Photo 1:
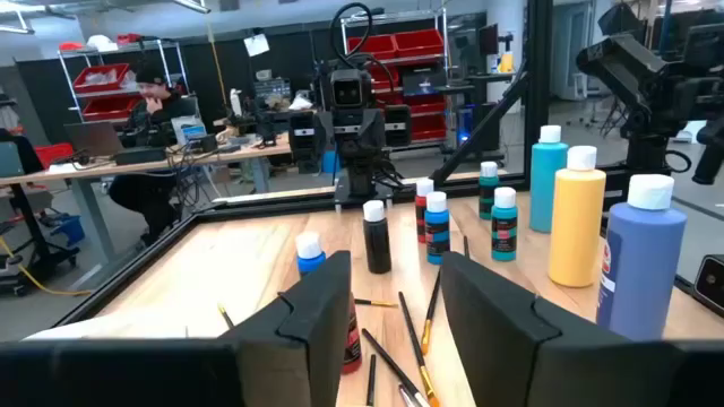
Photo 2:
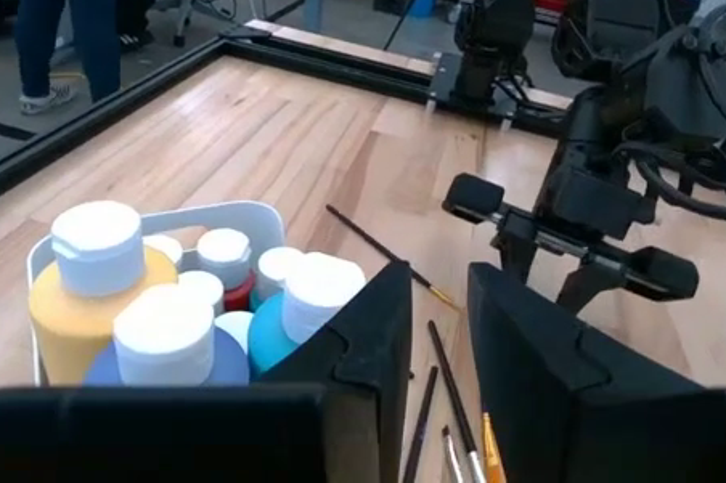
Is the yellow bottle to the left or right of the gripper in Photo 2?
left
